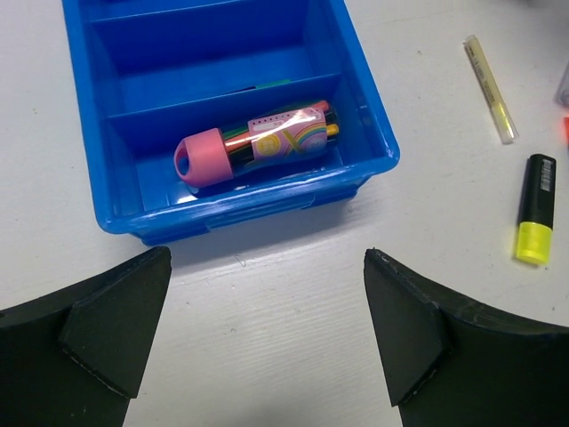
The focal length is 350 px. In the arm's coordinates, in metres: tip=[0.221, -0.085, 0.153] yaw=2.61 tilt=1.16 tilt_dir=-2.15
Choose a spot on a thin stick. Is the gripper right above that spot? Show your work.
Thin stick: at (489, 89)
Where the gripper would land: (252, 284)
Offset right in the image: about 0.229 m
Offset up in the image: about 0.194 m
Image right, in the arm's axes = (cos(yaw), sin(yaw)) = (cos(2.61), sin(2.61)) = (-0.862, 0.507)
Image up, in the arm's axes = (-sin(yaw), cos(yaw)) = (-0.507, -0.862)
Move = offset right * image right + offset up * image up = 0.229 * (-0.862, 0.507) + 0.194 * (-0.507, -0.862) = (-0.296, -0.051) m
Goal = tip + move = (0.221, -0.085) + (-0.296, -0.051) = (-0.075, -0.136) m
Distance to move = sqrt((-0.296)^2 + (-0.051)^2) = 0.300 m
Lined up (within 0.02 m)? 0.300 >= 0.02, so no
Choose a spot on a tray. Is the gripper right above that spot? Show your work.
Tray: at (213, 53)
Where the gripper would land: (252, 284)
Offset right in the image: about -0.044 m
Offset up in the image: about 0.212 m
Image right, in the arm's axes = (cos(yaw), sin(yaw)) = (cos(2.61), sin(2.61)) = (-0.862, 0.507)
Image up, in the arm's axes = (-sin(yaw), cos(yaw)) = (-0.507, -0.862)
Move = offset right * image right + offset up * image up = -0.044 * (-0.862, 0.507) + 0.212 * (-0.507, -0.862) = (-0.070, -0.205) m
Goal = tip + move = (0.221, -0.085) + (-0.070, -0.205) = (0.151, -0.290) m
Distance to move = sqrt((-0.070)^2 + (-0.205)^2) = 0.217 m
Lined up (within 0.02 m)? 0.217 >= 0.02, so no
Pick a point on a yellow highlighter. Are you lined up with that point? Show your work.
Yellow highlighter: at (537, 221)
Where the gripper would land: (252, 284)
Offset right in the image: about 0.250 m
Offset up in the image: about 0.056 m
Image right, in the arm's axes = (cos(yaw), sin(yaw)) = (cos(2.61), sin(2.61)) = (-0.862, 0.507)
Image up, in the arm's axes = (-sin(yaw), cos(yaw)) = (-0.507, -0.862)
Move = offset right * image right + offset up * image up = 0.250 * (-0.862, 0.507) + 0.056 * (-0.507, -0.862) = (-0.244, 0.078) m
Goal = tip + move = (0.221, -0.085) + (-0.244, 0.078) = (-0.023, -0.007) m
Distance to move = sqrt((-0.244)^2 + 0.078^2) = 0.256 m
Lined up (within 0.02 m)? 0.256 >= 0.02, so no
